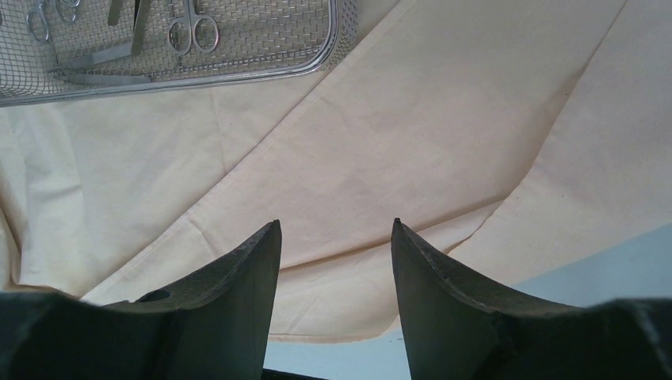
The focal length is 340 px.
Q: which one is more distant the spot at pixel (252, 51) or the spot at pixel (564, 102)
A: the spot at pixel (252, 51)
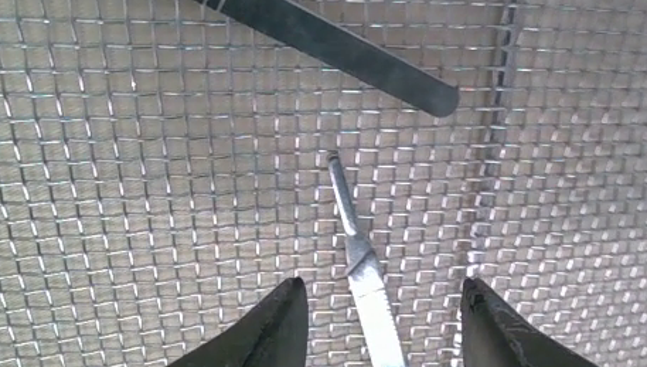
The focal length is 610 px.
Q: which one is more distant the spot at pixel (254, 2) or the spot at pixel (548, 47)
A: the spot at pixel (548, 47)
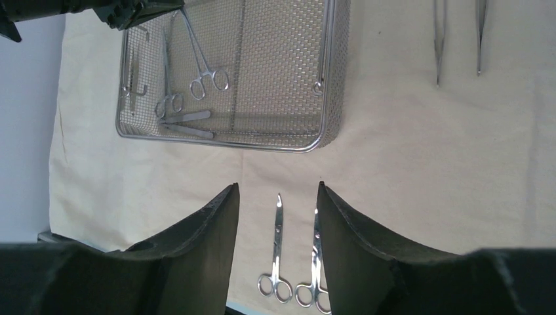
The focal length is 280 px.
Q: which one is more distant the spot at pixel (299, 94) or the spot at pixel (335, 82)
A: the spot at pixel (299, 94)
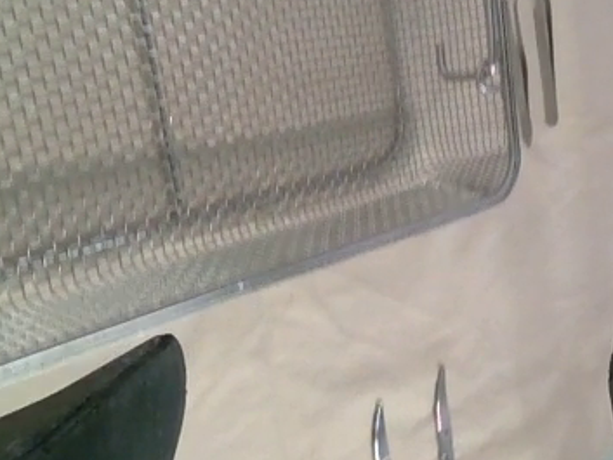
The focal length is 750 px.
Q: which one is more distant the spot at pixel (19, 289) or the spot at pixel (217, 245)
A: the spot at pixel (217, 245)
